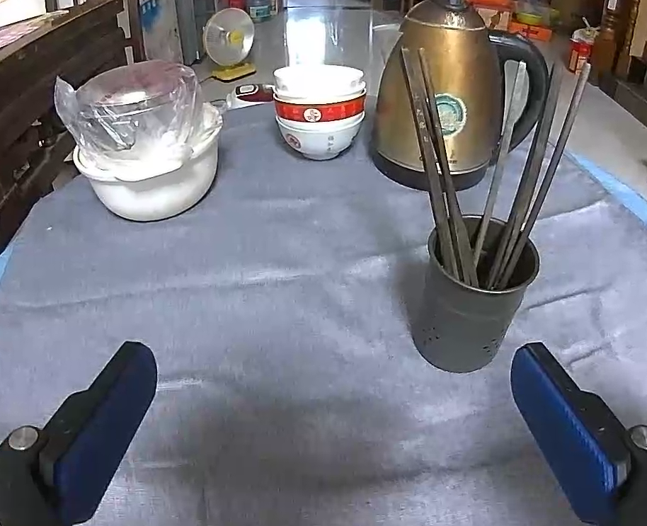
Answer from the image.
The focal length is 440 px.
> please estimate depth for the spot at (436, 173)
28.9 centimetres.
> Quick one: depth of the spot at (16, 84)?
45.0 centimetres.
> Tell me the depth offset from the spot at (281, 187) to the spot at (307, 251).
-8.4 centimetres.
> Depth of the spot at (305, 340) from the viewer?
36.1 centimetres.
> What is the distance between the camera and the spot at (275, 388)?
32.7 centimetres.
